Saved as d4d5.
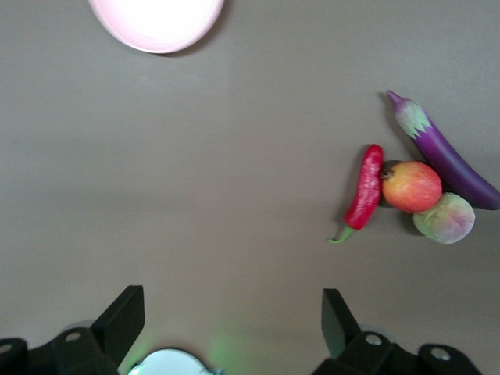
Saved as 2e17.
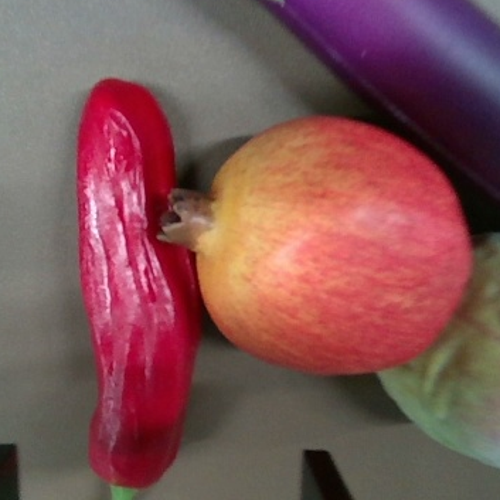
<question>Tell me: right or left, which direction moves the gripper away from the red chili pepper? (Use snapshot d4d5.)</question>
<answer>left</answer>
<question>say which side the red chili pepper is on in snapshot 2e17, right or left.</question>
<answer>left</answer>
